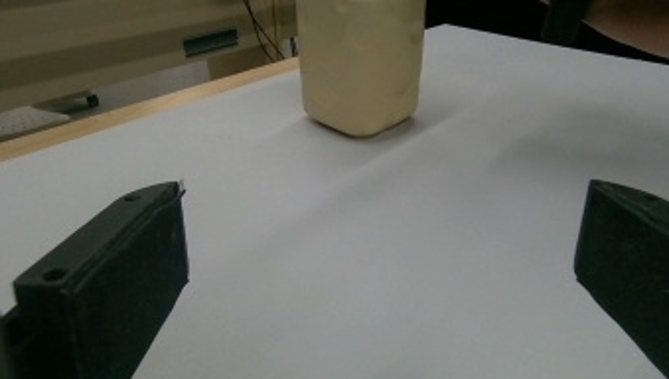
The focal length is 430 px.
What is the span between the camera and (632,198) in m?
0.082

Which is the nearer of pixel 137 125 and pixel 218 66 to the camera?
pixel 137 125

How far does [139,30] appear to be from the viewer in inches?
52.28

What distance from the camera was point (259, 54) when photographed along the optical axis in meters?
1.655

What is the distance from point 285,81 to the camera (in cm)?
46.8

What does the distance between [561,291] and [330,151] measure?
187mm

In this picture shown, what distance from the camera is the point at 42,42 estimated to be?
1166mm

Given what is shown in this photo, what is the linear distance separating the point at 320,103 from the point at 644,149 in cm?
25.2

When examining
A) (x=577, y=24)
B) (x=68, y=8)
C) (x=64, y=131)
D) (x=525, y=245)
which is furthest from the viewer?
(x=68, y=8)

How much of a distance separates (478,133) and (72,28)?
4.202ft

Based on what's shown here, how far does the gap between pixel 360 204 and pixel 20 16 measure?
4.178 feet

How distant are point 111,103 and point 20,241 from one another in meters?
1.923

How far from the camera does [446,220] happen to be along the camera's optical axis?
26.1 centimetres

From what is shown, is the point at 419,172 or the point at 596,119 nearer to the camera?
the point at 419,172

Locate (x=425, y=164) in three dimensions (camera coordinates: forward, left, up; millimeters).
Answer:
(315, -67, 18)

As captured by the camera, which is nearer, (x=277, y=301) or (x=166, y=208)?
(x=166, y=208)

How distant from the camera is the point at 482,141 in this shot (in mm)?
341

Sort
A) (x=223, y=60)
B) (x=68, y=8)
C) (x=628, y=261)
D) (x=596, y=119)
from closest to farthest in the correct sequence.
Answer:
(x=628, y=261) < (x=596, y=119) < (x=68, y=8) < (x=223, y=60)

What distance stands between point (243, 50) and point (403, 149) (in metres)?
1.437

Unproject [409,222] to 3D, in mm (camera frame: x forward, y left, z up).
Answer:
(261, -45, -20)

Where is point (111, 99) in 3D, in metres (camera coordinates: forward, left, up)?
(1.932, 1.017, 0.410)

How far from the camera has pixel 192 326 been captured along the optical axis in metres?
0.200

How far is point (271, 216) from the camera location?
270 mm
